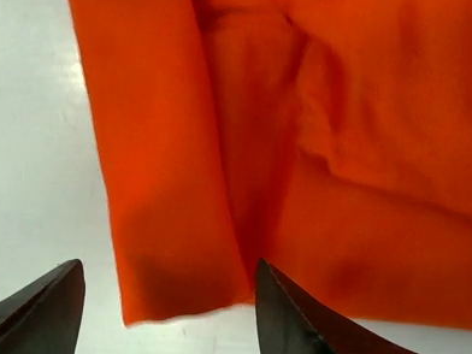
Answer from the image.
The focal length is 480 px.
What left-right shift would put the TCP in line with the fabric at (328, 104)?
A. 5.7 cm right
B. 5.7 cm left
A
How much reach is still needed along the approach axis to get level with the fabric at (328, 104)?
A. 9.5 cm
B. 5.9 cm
B
